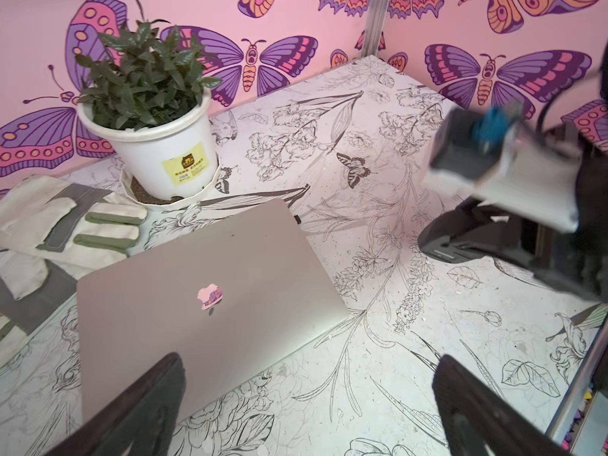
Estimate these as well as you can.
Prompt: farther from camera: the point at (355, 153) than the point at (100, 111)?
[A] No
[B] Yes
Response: B

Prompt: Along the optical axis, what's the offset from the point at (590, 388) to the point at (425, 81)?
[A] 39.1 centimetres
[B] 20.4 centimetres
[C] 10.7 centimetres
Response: A

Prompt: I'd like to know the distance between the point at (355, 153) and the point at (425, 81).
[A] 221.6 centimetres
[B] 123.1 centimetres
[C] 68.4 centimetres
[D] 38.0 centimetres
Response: D

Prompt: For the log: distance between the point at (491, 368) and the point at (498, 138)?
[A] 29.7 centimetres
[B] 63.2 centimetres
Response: A

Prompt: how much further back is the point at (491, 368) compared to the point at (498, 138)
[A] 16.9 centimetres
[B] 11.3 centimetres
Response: A

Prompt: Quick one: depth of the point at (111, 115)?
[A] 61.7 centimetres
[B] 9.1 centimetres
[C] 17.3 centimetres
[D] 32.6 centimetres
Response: D

